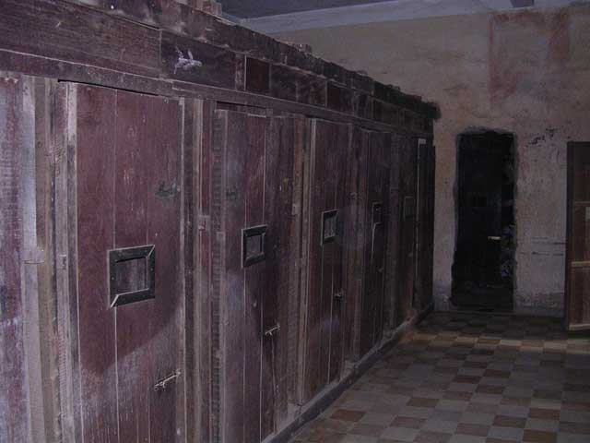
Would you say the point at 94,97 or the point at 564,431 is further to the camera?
the point at 564,431

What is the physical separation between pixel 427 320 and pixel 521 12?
12.1ft

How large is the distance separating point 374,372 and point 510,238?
330 centimetres

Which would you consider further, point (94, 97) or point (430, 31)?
point (430, 31)

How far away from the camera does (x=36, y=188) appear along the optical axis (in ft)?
7.10

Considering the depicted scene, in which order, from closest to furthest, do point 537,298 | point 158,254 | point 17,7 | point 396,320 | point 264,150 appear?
point 17,7 < point 158,254 < point 264,150 < point 396,320 < point 537,298

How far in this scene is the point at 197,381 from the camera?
3.11 meters

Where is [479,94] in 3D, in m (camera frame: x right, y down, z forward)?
(2.21, -1.52, 7.79)

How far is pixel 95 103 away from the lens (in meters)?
2.35

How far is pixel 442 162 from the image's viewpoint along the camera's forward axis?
26.4 feet

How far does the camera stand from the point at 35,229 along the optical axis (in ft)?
7.07

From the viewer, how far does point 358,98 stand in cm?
518

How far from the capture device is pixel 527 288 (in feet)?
25.5

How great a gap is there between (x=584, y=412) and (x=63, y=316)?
3.91 metres

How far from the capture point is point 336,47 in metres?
8.41

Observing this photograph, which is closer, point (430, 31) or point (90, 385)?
point (90, 385)

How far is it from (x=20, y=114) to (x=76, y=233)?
0.45m

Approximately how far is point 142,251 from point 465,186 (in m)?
6.32

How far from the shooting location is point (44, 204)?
2195 millimetres

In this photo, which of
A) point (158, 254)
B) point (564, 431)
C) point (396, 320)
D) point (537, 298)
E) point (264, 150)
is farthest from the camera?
point (537, 298)

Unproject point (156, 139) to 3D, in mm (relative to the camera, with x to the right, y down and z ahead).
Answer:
(-576, -339, 2705)

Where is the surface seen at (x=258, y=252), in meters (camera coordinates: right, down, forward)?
(-0.20, 0.17, 3.62)

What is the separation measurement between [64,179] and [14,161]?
201 mm
